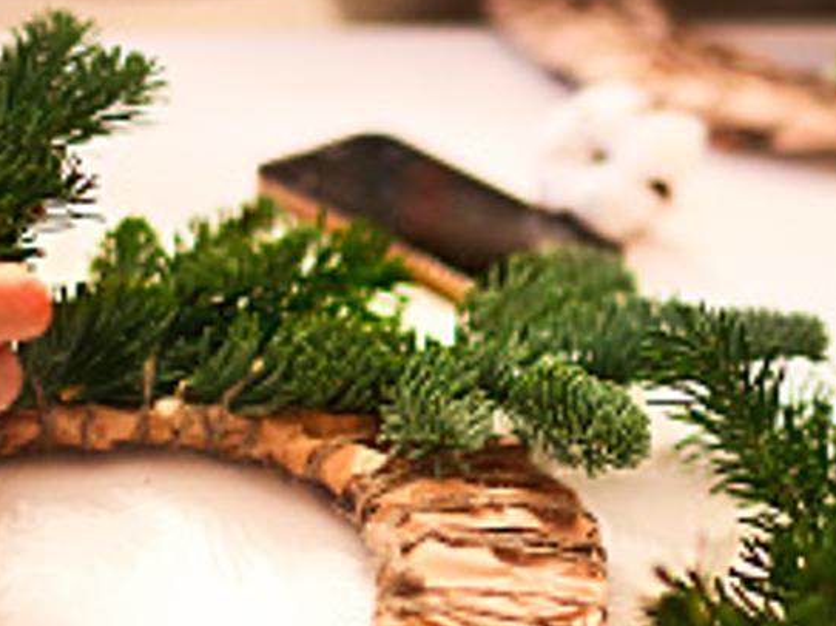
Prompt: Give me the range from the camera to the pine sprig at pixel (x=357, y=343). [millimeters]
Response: 1255

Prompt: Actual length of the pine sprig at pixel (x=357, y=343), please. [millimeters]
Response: 262

